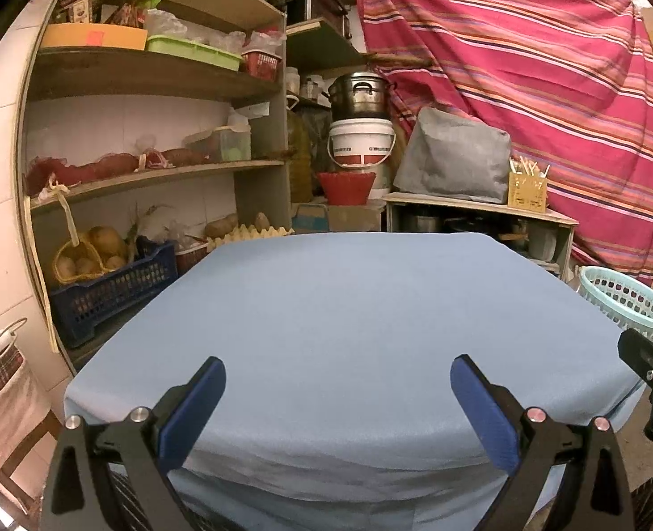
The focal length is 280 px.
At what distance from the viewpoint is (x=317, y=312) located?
34.3cm

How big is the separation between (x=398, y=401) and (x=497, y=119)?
134.4 centimetres

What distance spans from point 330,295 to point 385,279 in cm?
9.8

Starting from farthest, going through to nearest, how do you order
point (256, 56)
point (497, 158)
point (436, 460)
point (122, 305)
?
point (497, 158)
point (256, 56)
point (122, 305)
point (436, 460)

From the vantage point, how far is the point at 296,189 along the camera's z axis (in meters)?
1.127

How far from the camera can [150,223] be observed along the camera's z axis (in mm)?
704

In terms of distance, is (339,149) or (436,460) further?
(339,149)

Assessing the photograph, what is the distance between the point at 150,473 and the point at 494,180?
1.124 m

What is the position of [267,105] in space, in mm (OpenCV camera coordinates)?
(-230, -609, 908)

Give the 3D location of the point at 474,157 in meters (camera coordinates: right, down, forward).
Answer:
(0.554, -0.413, 0.874)

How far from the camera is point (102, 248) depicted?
0.469 m

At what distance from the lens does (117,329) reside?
1.446 ft

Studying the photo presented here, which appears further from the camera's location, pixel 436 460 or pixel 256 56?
pixel 256 56

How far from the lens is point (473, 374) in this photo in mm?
86

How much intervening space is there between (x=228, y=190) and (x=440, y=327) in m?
1.016

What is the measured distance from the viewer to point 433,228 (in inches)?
41.49

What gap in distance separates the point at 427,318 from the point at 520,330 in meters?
0.119

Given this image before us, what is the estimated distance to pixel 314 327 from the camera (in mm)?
311

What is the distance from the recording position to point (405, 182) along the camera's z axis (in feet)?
3.765

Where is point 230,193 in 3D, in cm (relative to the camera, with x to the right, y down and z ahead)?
(-40.1, -30.1, 108.0)

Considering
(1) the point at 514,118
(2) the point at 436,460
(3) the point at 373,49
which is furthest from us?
(3) the point at 373,49

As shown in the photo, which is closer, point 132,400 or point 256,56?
point 132,400

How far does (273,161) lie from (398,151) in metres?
0.618
